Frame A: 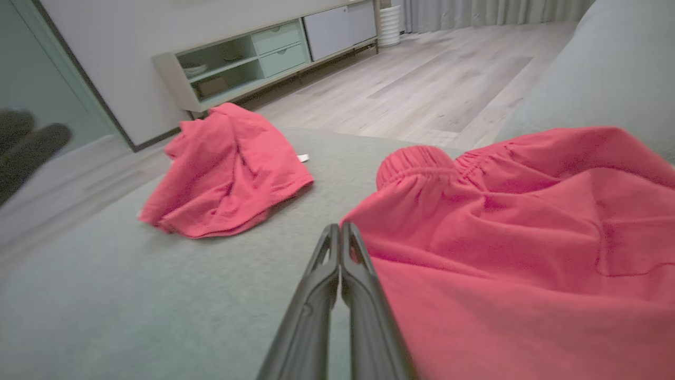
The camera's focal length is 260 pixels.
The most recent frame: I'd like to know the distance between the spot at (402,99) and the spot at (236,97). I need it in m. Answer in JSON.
{"answer_m": 1.17}
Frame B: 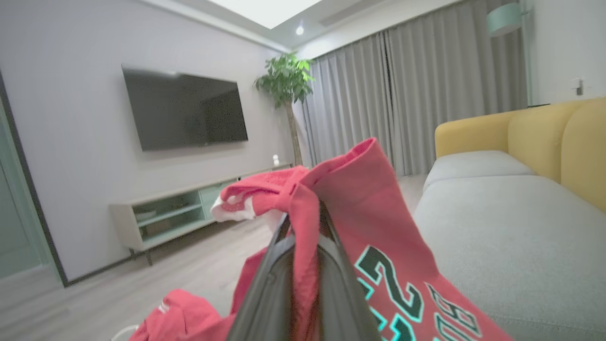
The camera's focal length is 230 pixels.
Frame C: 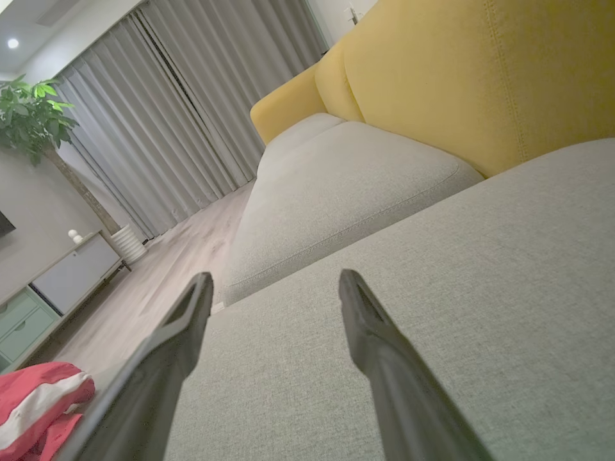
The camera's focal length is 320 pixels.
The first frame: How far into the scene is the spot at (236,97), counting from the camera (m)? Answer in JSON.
{"answer_m": 1.86}
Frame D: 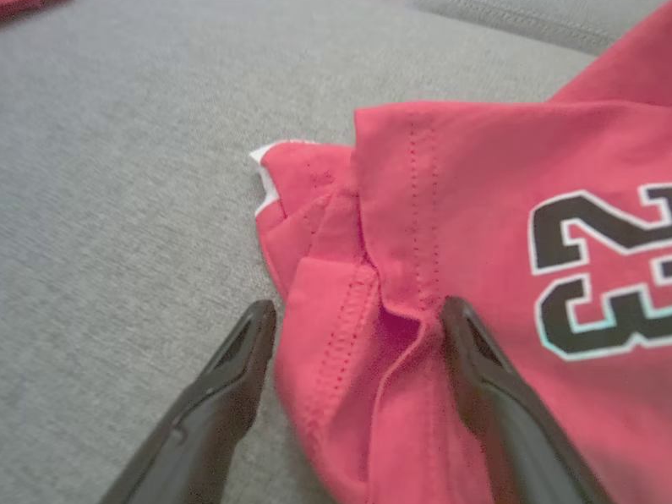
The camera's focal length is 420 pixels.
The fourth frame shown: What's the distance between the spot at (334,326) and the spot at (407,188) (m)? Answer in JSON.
{"answer_m": 0.04}
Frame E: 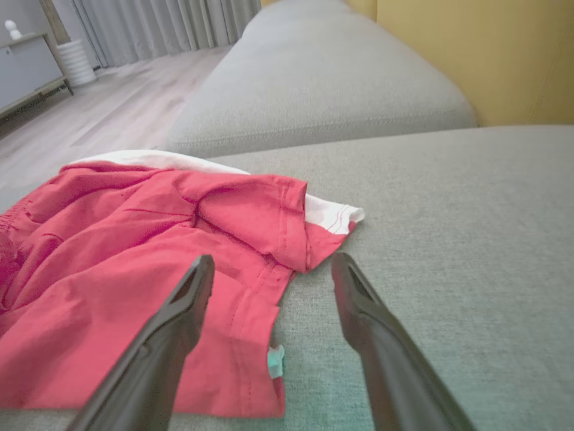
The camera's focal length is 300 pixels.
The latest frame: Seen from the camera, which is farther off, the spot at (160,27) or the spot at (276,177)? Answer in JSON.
{"answer": "spot at (160,27)"}
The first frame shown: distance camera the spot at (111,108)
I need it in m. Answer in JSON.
{"answer_m": 1.61}
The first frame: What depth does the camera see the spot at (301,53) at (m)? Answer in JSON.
{"answer_m": 2.04}
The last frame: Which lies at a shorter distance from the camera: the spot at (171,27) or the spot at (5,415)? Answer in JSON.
{"answer": "spot at (5,415)"}
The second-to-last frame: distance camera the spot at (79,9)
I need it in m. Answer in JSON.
{"answer_m": 0.24}
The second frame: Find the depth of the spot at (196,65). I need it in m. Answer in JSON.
{"answer_m": 2.46}
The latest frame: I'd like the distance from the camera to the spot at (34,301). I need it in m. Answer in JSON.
{"answer_m": 0.17}
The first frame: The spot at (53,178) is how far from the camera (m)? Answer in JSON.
{"answer_m": 1.76}
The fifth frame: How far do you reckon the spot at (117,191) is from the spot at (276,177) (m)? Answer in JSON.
{"answer_m": 0.14}
